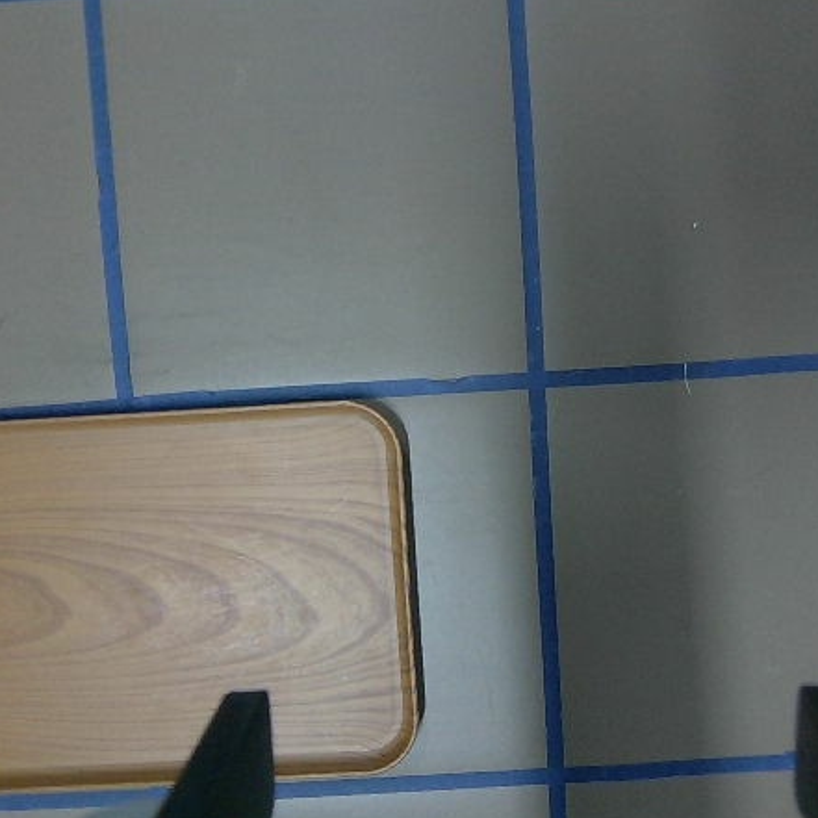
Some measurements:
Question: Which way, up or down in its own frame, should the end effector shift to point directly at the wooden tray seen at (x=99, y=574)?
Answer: Down.

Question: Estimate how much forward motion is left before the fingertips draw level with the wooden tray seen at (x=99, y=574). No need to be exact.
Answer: ~0.35 m.

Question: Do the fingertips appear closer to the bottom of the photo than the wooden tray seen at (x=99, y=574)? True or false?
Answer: True.

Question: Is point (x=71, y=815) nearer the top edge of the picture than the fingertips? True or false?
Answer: False.

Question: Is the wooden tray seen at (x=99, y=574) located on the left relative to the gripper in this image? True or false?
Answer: True.

